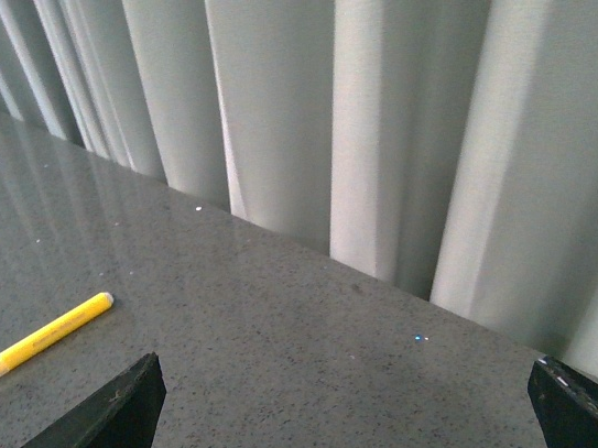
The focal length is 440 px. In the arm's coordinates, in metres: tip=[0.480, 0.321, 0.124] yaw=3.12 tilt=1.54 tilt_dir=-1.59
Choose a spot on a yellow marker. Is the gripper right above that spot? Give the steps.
Yellow marker: pixel (33, 343)
Spot straight below the gripper: below the picture
Offset right in the picture ≈ -0.237 m
Offset up in the picture ≈ 0.200 m
Picture right, in the arm's axes = (cos(yaw), sin(yaw)) = (cos(3.12), sin(3.12)) = (-1.000, 0.022)
Picture up, in the arm's axes = (-sin(yaw), cos(yaw)) = (-0.022, -1.000)
Move = offset right × picture right + offset up × picture up = -0.237 × (-1.000, 0.022) + 0.200 × (-0.022, -1.000) = (0.233, -0.205) m
Goal = tip + move = (0.480, 0.321) + (0.233, -0.205) = (0.713, 0.116) m
Distance to move = √(0.233² + (-0.205)²) = 0.310 m
Lined up (within 0.02 m)? 0.310 ≥ 0.02, so no
